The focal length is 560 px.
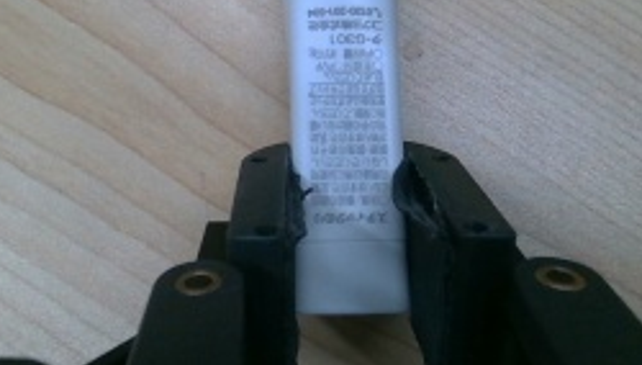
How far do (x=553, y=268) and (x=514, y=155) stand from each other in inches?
2.06

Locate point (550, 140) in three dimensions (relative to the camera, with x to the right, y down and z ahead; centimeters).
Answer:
(4.8, -0.9, 11.8)

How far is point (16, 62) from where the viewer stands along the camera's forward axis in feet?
0.386

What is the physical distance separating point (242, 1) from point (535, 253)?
81 millimetres

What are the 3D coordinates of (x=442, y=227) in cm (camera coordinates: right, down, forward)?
(1.6, 0.6, 7.4)

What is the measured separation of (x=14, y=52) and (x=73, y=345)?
0.064m

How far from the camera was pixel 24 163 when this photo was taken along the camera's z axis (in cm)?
11.4

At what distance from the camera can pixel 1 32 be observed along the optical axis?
11.9 cm

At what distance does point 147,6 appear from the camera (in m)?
0.121

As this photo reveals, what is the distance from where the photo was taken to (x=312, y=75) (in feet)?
0.267

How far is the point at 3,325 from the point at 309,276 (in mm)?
67

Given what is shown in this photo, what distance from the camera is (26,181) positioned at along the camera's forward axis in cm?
11.3

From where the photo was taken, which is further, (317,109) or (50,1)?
(50,1)

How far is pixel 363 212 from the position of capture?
0.272 ft

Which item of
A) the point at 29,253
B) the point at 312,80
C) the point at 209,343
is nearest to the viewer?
the point at 209,343

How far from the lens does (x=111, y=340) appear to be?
0.109 m

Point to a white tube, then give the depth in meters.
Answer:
[342,60], 0.081 meters

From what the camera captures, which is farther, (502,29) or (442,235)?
(502,29)
